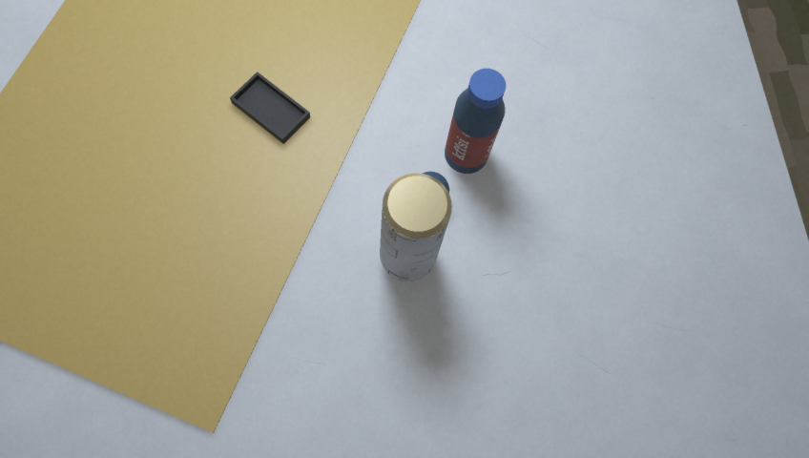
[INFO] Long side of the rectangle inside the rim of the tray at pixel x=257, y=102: 0.064 m
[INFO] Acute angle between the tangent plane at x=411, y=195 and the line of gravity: 90°
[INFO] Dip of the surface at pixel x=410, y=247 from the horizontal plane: 90°
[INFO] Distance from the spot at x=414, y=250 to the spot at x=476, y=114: 0.129 m
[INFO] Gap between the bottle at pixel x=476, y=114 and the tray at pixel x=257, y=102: 0.137 m
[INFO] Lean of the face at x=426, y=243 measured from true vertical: 0°
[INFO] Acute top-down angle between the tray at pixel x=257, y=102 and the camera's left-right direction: 39°
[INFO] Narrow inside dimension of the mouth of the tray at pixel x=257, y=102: 0.034 m
